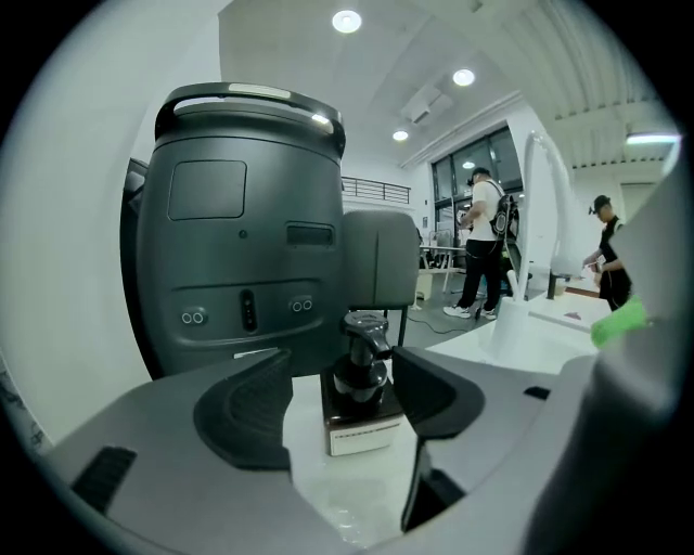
measured depth of pixel (334, 345): 42cm.
pixel (210, 260) distance from lens: 26cm.
pixel (439, 211) distance to camera: 524cm.
depth at pixel (434, 261): 225cm.
pixel (213, 234) z-depth: 25cm.
pixel (242, 259) z-depth: 29cm.
